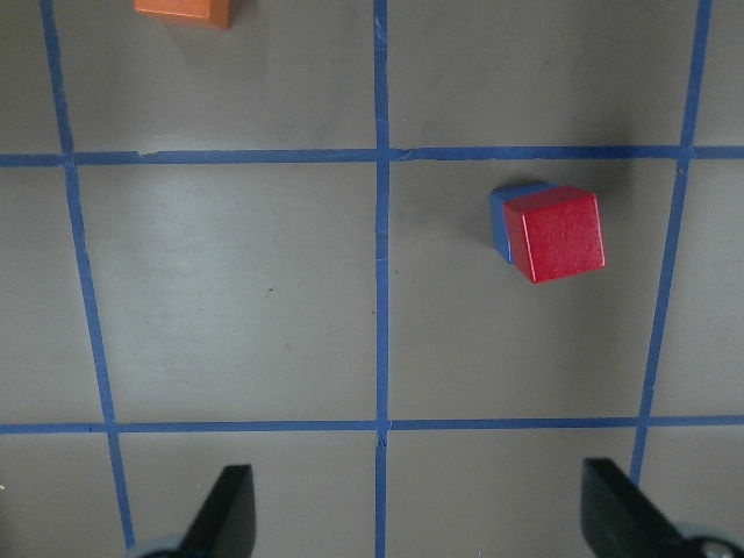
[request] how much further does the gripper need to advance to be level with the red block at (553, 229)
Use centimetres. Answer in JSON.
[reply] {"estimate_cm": 19.2}
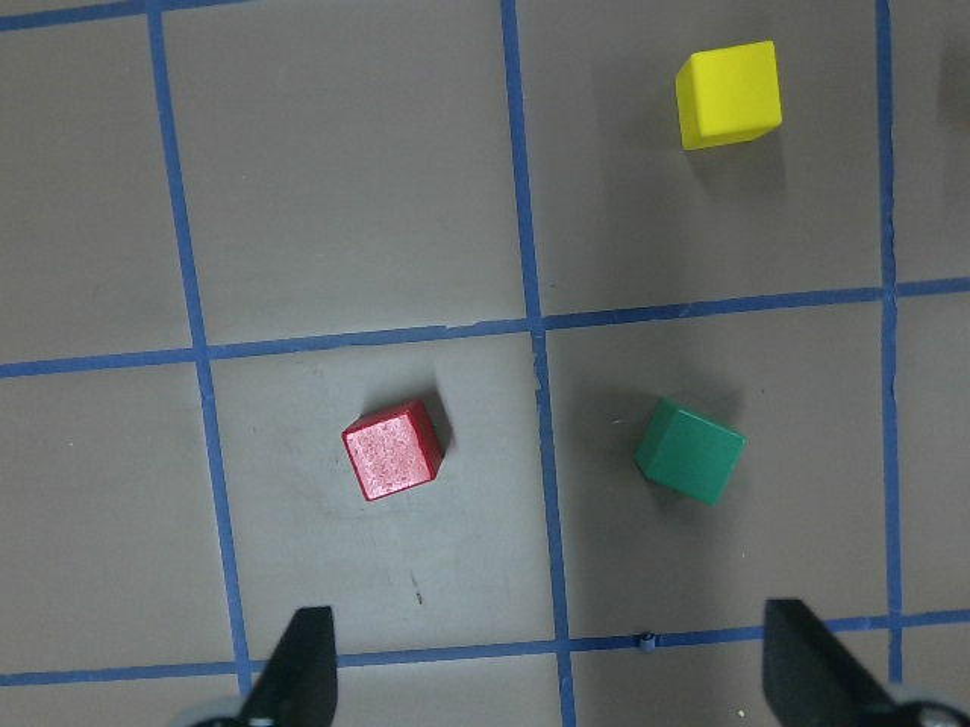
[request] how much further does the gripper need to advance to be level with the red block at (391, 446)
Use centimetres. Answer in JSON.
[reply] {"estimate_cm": 29.3}
